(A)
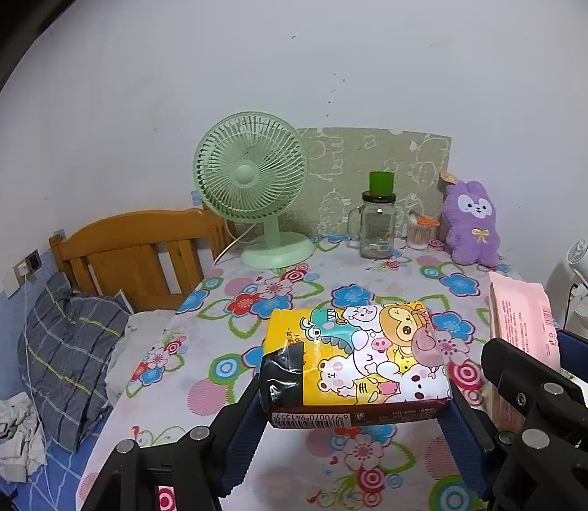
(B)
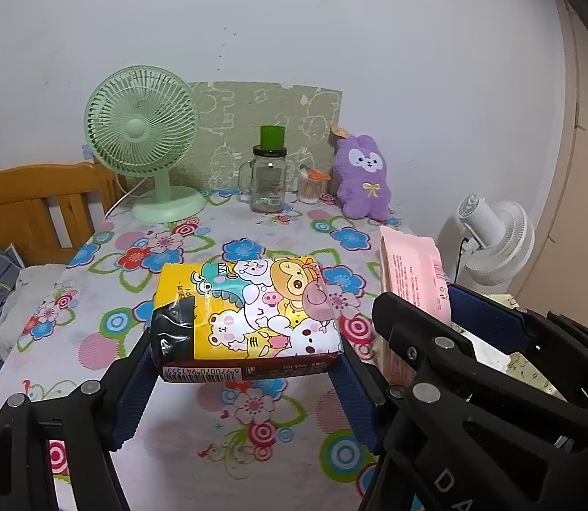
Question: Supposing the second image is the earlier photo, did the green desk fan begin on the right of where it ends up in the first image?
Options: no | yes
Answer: no

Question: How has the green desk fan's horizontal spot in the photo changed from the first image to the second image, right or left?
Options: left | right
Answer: left

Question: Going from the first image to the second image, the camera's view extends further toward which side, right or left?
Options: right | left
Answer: right

